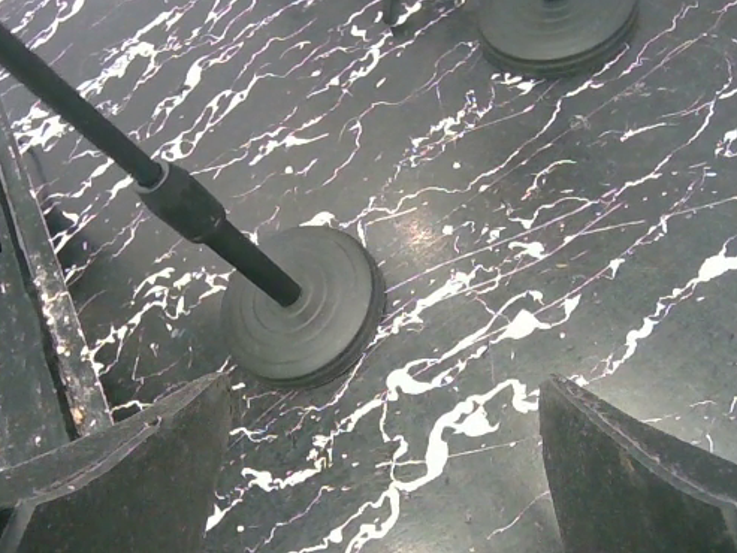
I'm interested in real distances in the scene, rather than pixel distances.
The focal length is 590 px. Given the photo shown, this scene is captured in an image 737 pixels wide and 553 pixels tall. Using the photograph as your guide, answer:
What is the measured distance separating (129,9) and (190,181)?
0.428 m

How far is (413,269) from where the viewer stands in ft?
1.210

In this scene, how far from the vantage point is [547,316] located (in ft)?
1.074

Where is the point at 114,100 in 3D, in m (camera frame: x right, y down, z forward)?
(-0.231, -0.159, 0.547)

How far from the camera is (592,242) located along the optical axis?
1.107 ft

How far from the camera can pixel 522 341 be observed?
32.6 centimetres

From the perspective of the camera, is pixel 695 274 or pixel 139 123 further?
pixel 139 123

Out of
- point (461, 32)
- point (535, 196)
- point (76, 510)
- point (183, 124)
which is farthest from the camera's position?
point (183, 124)

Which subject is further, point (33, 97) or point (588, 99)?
point (33, 97)

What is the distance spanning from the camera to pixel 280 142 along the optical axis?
45.5cm

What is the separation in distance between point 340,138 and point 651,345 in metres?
0.256

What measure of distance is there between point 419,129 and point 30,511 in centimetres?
38.0

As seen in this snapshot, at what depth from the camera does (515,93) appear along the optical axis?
0.402 metres

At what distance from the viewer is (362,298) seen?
0.354m

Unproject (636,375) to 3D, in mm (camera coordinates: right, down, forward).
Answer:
(140, 52, 298)

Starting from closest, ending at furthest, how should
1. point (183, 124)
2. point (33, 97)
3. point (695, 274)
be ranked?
point (695, 274) < point (183, 124) < point (33, 97)

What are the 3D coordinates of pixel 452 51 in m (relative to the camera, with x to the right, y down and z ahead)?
(0.062, -0.164, 0.437)

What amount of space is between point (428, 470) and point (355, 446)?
0.045 m

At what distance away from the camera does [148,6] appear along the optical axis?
23.34 inches

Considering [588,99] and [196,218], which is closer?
[196,218]

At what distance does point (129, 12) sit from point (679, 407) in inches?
23.67

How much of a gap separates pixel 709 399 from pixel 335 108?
1.047 ft

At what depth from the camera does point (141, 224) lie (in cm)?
46.7
